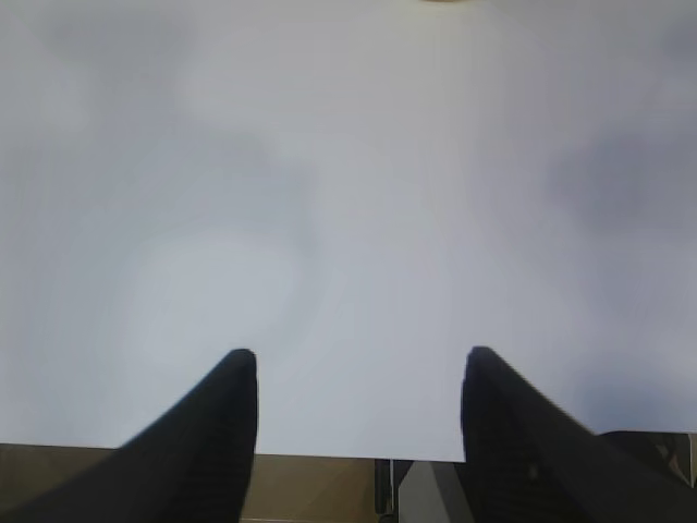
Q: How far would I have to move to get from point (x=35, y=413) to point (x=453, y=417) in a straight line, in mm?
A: 287
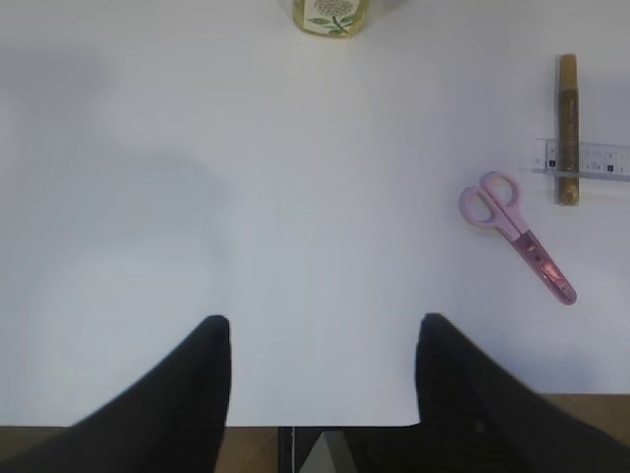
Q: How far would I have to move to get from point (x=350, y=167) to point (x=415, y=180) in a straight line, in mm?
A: 55
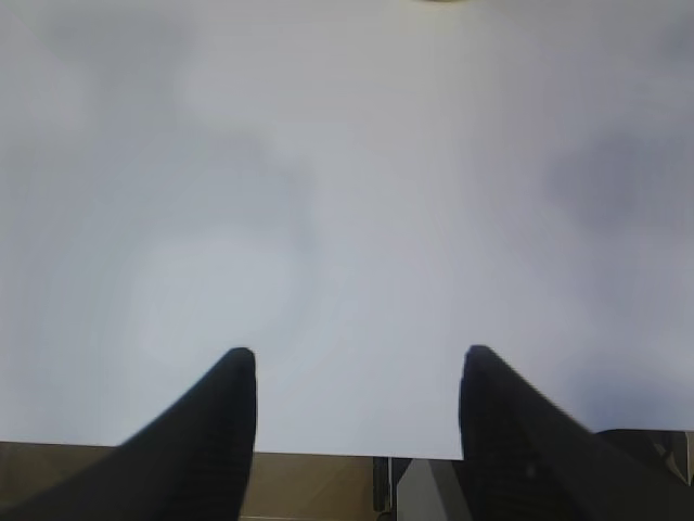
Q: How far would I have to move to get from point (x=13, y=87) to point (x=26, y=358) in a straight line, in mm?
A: 191
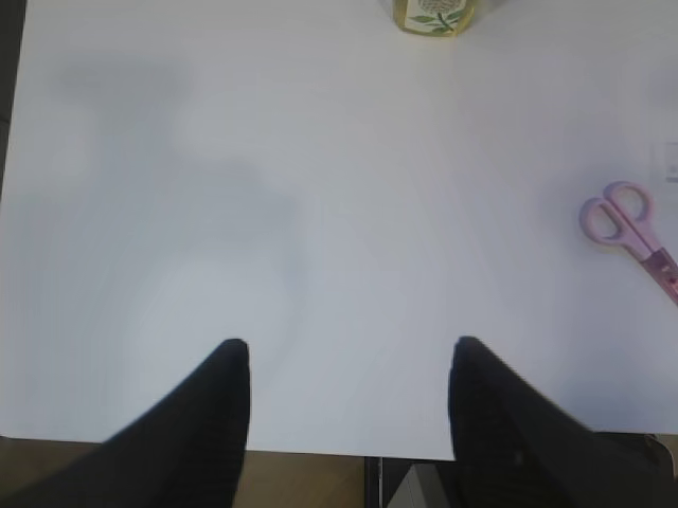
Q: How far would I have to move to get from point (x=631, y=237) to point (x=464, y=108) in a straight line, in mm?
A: 153
